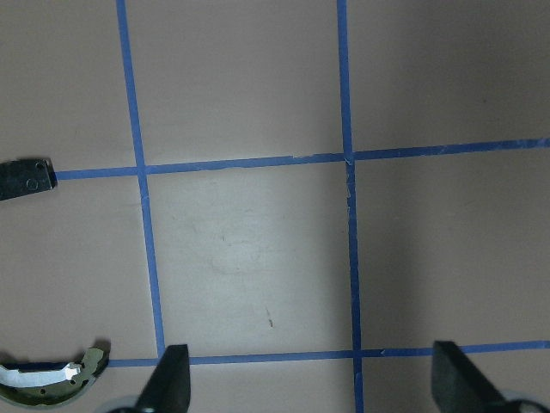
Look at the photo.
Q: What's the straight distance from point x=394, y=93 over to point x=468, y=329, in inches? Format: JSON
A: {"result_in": 11.5}
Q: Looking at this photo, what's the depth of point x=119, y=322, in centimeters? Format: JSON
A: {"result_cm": 49.3}
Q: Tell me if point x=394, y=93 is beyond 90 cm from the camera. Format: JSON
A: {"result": false}
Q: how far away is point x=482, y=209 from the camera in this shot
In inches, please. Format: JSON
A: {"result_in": 17.8}
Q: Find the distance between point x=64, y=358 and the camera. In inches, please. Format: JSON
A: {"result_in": 19.8}
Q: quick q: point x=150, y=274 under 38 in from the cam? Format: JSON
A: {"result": true}
